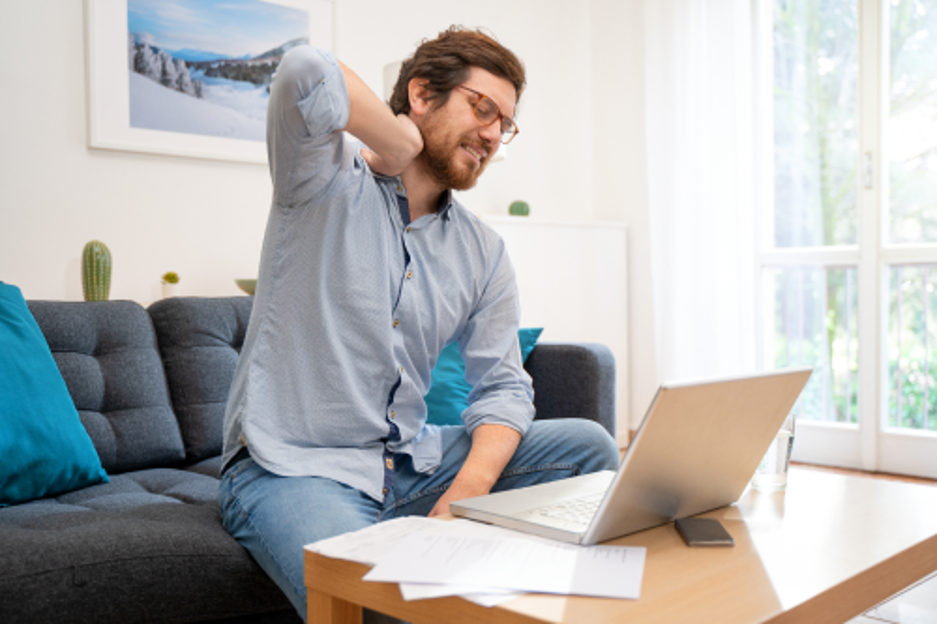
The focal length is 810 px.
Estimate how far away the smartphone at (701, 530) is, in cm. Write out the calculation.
Edges: (675, 520), (734, 545)
Actual size across the view: about 7.1 cm
Size in the image = sqrt((734 - 675)^2 + (545 - 520)^2) = 64 px
Distance = focal length * actual size / size in the image = 810 * 7.1 / 64 = 89.9 cm
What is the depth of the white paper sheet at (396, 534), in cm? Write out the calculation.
Edges: (305, 547), (518, 595)
Actual size across the view: about 22.0 cm
Size in the image = sqrt((518 - 305)^2 + (595 - 547)^2) = 218 px
Distance = focal length * actual size / size in the image = 810 * 22.0 / 218 = 81.7 cm
